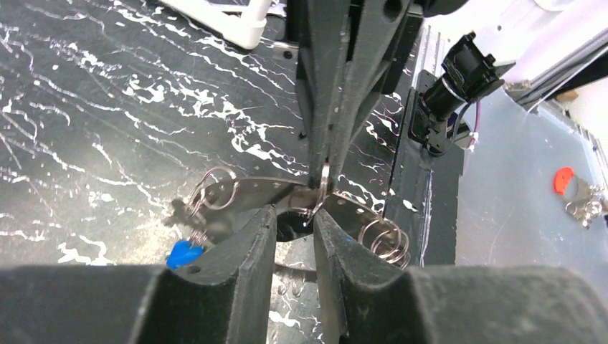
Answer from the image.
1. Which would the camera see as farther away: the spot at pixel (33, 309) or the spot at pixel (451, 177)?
the spot at pixel (451, 177)
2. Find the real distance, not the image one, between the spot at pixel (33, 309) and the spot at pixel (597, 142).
approx. 1.160 meters
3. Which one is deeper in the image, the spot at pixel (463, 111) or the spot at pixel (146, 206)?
the spot at pixel (463, 111)
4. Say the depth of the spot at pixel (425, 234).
approx. 0.424 meters
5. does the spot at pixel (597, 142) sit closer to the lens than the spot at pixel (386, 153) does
no
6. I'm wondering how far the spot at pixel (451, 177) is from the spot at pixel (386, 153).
approx. 0.127 meters
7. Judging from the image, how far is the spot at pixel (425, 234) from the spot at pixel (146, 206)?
approx. 0.349 meters
